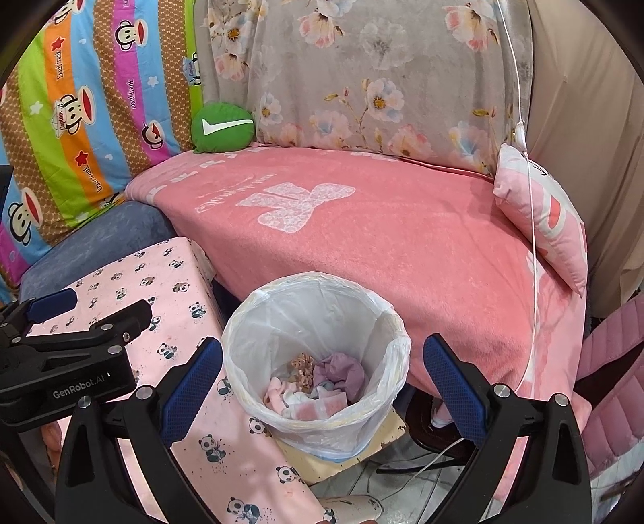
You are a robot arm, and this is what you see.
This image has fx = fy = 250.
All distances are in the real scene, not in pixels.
The Euclidean distance from the spot at (x=306, y=468) to the spot at (x=469, y=328) measures 14.9 inches.
The camera sees the spot at (x=291, y=329) at a depth of 17.5 inches.
Measured from the camera, the closer of the spot at (x=333, y=423) and the spot at (x=498, y=169) is the spot at (x=333, y=423).
Seen from the camera, the spot at (x=226, y=115) lies at a depth of 41.1 inches.
In the comparison between the spot at (x=469, y=328) and the spot at (x=524, y=195), the closer to the camera is the spot at (x=469, y=328).
